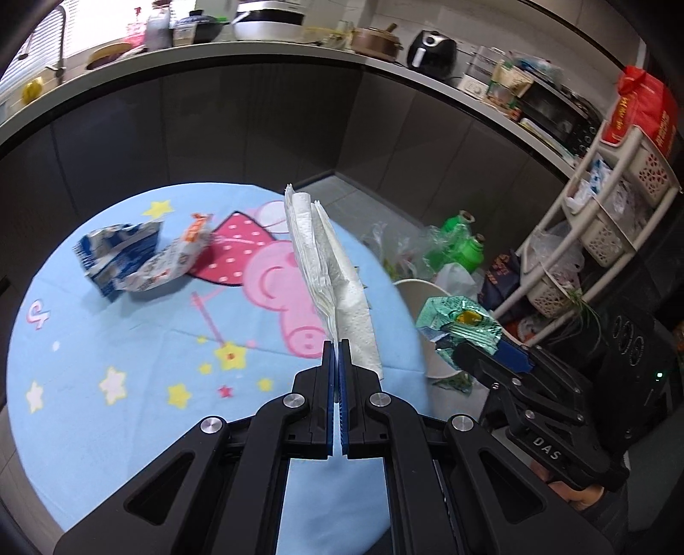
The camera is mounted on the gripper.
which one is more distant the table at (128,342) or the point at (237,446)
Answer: table at (128,342)
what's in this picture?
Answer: a black gripper is holding a white paper towel over a light blue cartoon-print table in a kitchen, with crumpled wrappers on the table.
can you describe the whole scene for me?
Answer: it's a kitchen with dark cabinets and a counter holding pots and appliances, seen from behind a black gripper that's pinching a white paper towel. a table with a light blue cartoon cover has crumpled wrappers on it, and a second gripper on the right holds a shiny green wrapper near a white bin. there's also a white rack with baskets and a red bag on top at the right.
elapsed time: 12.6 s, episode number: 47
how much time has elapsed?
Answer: 12.6 s
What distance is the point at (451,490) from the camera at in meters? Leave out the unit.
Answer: 0.051
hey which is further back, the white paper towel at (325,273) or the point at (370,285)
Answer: point at (370,285)
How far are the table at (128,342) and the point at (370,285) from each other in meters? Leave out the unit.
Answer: 0.288
